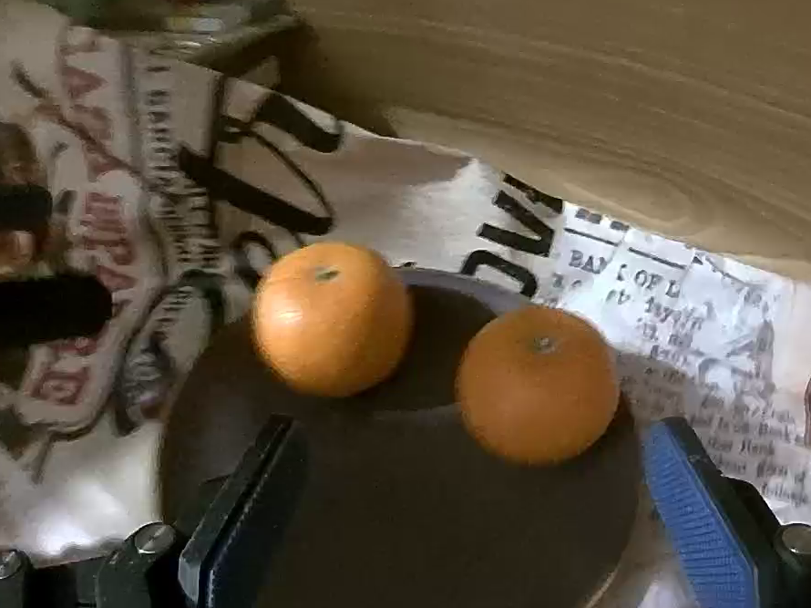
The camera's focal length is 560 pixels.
Q1. In this gripper camera view, is the orange at x=538, y=375 narrow enough to fit between fingers that open to 8 cm?
A1. yes

Q2. To drag the orange at x=538, y=375 across to the dark grey round plate at x=426, y=560, does it go up or down in the image?
A2. down

